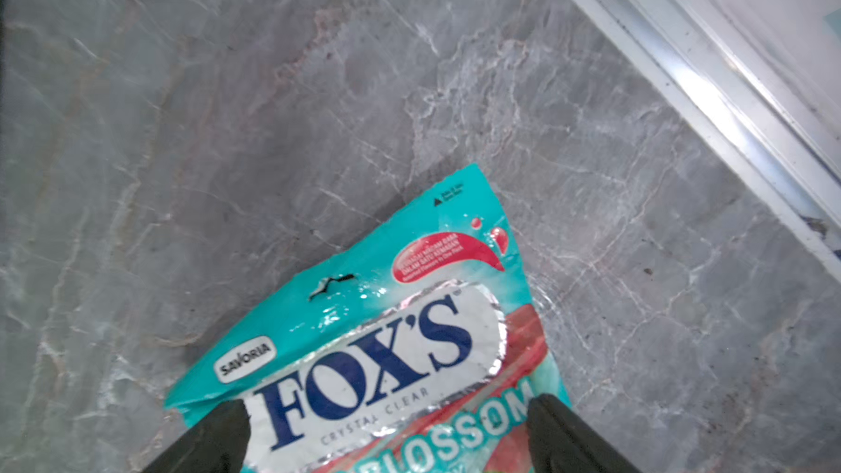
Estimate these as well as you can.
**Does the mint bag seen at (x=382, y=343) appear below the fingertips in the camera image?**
no

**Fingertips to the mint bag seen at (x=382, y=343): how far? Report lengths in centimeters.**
2.2 centimetres

